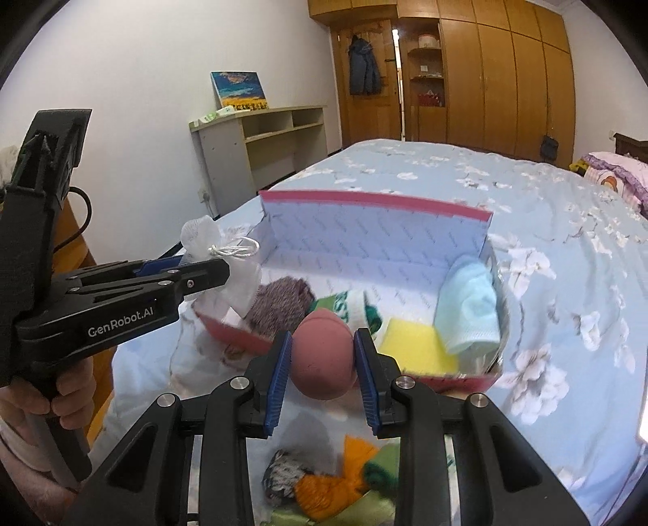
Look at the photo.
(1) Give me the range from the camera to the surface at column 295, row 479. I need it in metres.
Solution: It's about 0.120 m away.
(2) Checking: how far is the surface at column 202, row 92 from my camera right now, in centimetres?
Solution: About 115.8 cm.
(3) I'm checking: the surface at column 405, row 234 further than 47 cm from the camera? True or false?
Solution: False
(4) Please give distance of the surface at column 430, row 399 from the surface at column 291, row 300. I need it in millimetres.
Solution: Roughly 179 mm in a straight line.
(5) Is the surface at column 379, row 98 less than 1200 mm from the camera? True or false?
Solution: False
